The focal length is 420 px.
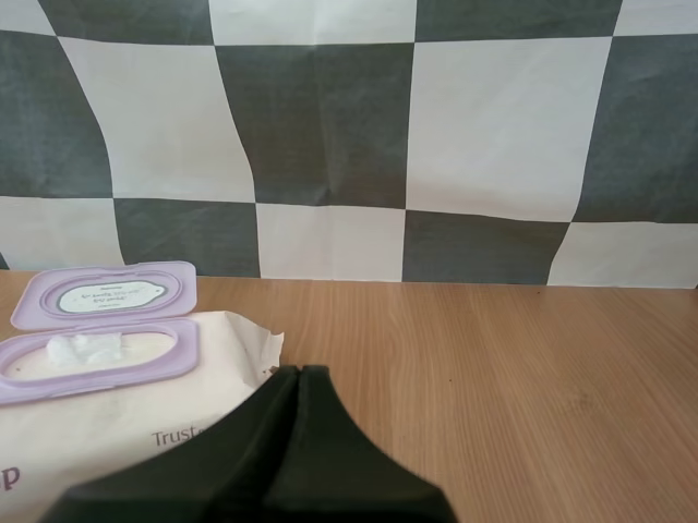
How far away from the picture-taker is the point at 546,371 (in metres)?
0.34

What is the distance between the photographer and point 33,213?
0.45 m

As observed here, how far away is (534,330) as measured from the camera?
15.16 inches

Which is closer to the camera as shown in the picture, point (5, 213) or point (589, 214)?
point (589, 214)

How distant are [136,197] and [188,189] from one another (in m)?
0.06

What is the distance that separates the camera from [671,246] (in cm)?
41.1

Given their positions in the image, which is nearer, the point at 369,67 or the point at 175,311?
the point at 175,311

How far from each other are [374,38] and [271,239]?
0.729 feet

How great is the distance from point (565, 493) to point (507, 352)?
0.420 feet

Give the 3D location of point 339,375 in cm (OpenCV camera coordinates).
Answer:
(-0.9, 8.7, 33.4)

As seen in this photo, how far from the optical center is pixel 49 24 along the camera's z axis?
0.36 m

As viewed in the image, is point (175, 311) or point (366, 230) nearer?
point (175, 311)

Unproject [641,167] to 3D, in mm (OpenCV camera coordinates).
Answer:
(256, -87, 369)

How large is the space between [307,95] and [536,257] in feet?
0.91

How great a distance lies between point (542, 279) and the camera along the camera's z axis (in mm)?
451

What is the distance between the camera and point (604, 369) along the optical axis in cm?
33.8

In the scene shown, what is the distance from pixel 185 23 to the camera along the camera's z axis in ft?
1.07

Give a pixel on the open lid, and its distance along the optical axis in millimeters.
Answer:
(105, 295), 297 millimeters
